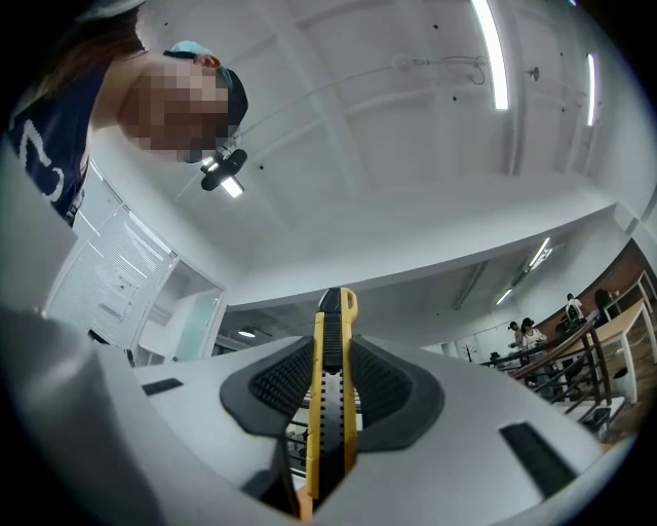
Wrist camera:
Q1. Camera distance of point 346,125? Tell me briefly.
A1. Its depth is about 1.73 meters.

Q2. What is the distance between the camera and point 201,194? Tell me briefly.
A2. It's roughly 2.30 meters from the lens.

Q3. What depth does the camera see point 357,248 at? Tell me briefly.
A3. The depth is 1.95 meters.

Q4. Find the real distance, not the image one, between point 357,248 and point 201,194. Tell me briefly.
A4. It's about 3.00 meters.

Q5. Can you tell how far point 218,262 is from the camera? Tell me briefly.
A5. I'd say 2.46 meters.

Q6. Looking at this photo, what's the depth of point 259,176? Tell me briefly.
A6. Close to 2.22 meters.

